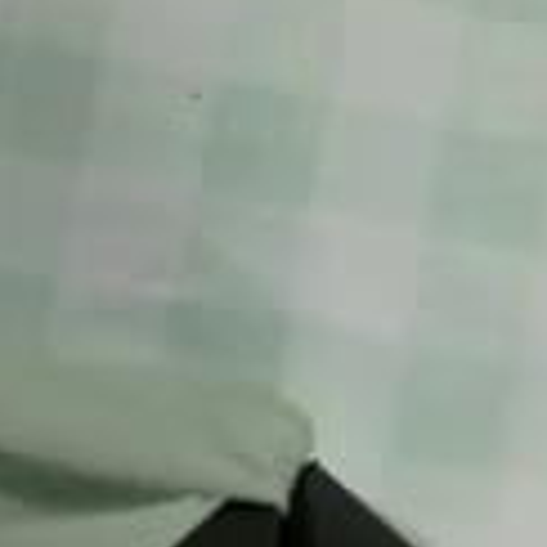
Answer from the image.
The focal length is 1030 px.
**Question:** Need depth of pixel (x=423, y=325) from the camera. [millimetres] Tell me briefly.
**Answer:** The camera sees pixel (x=423, y=325) at a depth of 352 millimetres.

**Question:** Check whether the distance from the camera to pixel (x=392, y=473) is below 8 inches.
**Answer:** no

